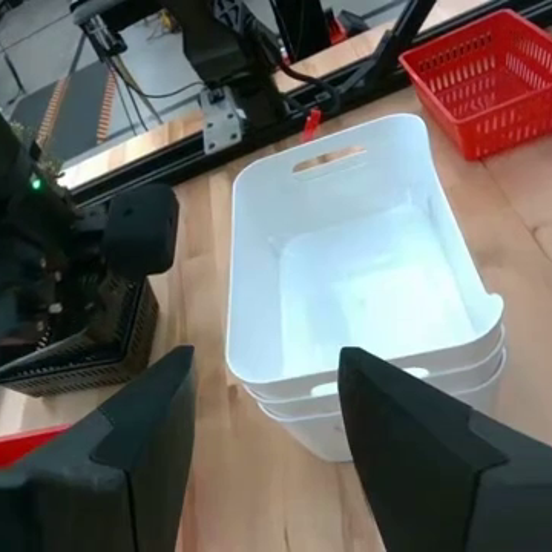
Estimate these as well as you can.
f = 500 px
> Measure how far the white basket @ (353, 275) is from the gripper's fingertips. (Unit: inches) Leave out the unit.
12.4
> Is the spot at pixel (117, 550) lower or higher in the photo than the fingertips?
lower
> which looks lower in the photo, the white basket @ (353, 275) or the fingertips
the fingertips
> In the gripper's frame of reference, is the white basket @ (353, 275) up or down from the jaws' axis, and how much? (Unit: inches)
down by 3.1
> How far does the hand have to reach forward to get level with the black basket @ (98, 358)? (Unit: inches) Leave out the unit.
11.0
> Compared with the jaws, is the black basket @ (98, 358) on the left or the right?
left
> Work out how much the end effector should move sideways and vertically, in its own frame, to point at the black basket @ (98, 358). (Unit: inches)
left by 4.6 and down by 6.0
